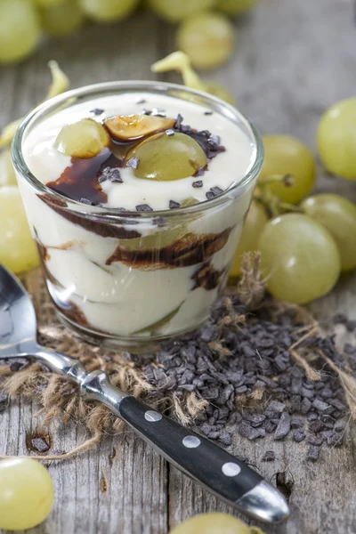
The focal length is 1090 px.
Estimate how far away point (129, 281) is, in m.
0.293
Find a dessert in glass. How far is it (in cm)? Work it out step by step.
Position in the image: (135, 204)
Edge pixels: (127, 345), (143, 84)
Size in the image = sqrt((143 - 127)^2 + (345 - 84)^2) = 261 px
True size: about 7.1 cm
Depth = focal length * true size / size in the image = 1090 * 7.1 / 261 = 29.7 cm
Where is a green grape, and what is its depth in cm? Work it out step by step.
Position in the image: (298, 258)
Edge pixels: (281, 215), (314, 298)
Size in the image = sqrt((314 - 281)^2 + (298 - 215)^2) = 89 px
True size: about 2.7 cm
Depth = focal length * true size / size in the image = 1090 * 2.7 / 89 = 33.1 cm
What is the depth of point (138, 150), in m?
0.292
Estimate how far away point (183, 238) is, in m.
0.286
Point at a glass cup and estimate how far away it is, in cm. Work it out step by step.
Position in the image: (135, 246)
Edge pixels: (130, 84), (138, 348)
Size in the image = sqrt((138 - 130)^2 + (348 - 84)^2) = 264 px
True size: about 7.2 cm
Depth = focal length * true size / size in the image = 1090 * 7.2 / 264 = 29.7 cm
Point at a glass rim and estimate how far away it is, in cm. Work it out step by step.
Position in the image: (133, 87)
Edge pixels: (12, 141), (263, 149)
Size in the image = sqrt((263 - 12)^2 + (149 - 141)^2) = 251 px
True size: about 7.2 cm
Depth = focal length * true size / size in the image = 1090 * 7.2 / 251 = 31.3 cm
